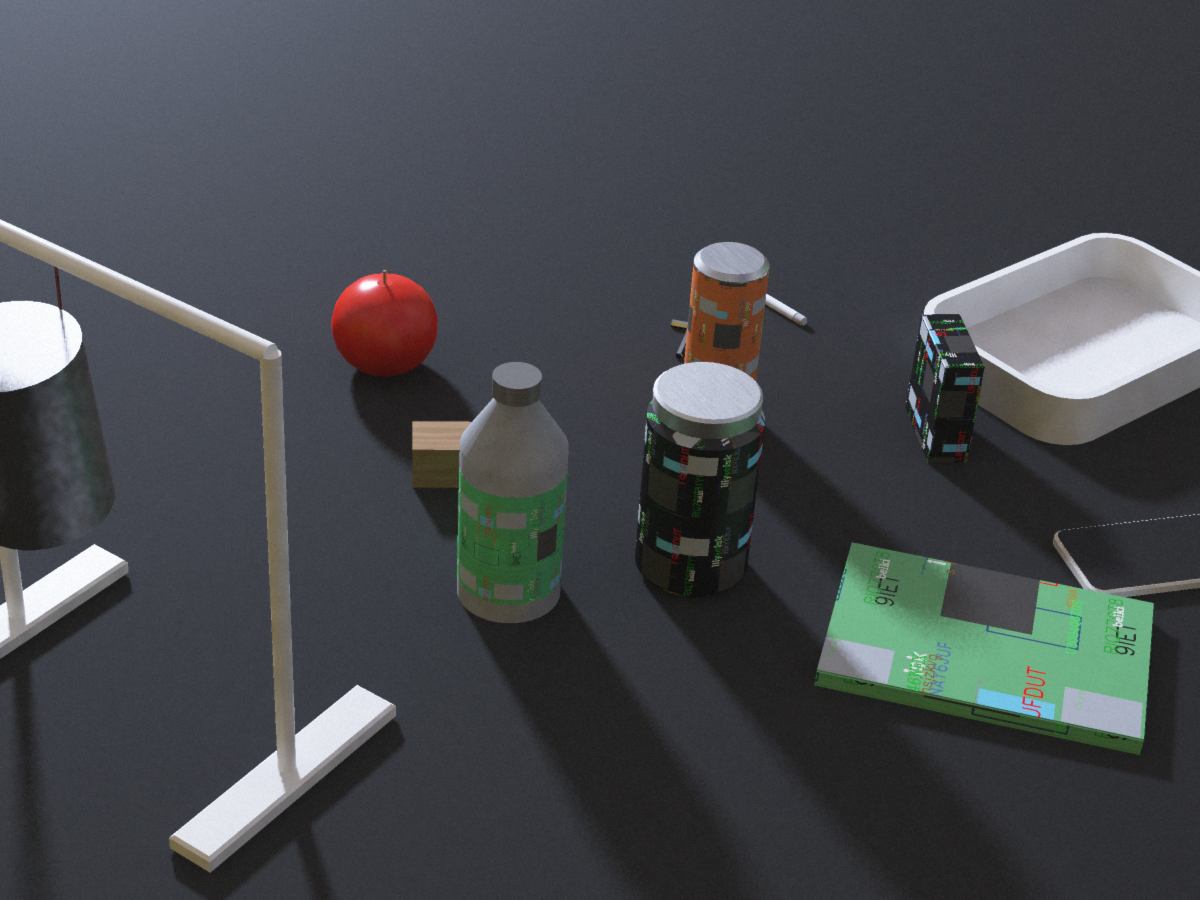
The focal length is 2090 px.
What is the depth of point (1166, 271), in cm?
169.3
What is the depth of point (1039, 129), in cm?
196.5
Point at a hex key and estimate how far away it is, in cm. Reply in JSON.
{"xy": [682, 343], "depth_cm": 161.0}
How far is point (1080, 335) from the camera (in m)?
1.657
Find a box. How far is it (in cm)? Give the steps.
Position in the image: (944, 388)
Edge pixels: (932, 462), (957, 314)
Apparent span = √((957 - 932)² + (462 - 314)²) = 150 px
True span ≈ 10.8 cm
Depth = focal length × true span / apparent span = 2090 × 10.8 / 150 = 150.5 cm
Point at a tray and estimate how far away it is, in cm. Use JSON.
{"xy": [1082, 336], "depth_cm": 165.6}
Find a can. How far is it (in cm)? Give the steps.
Position in the image: (727, 306)
Edge pixels: (690, 305), (763, 313)
Apparent span = √((763 - 690)² + (313 - 305)²) = 73 px
True span ≈ 5.1 cm
Depth = focal length × true span / apparent span = 2090 × 5.1 / 73 = 146.0 cm
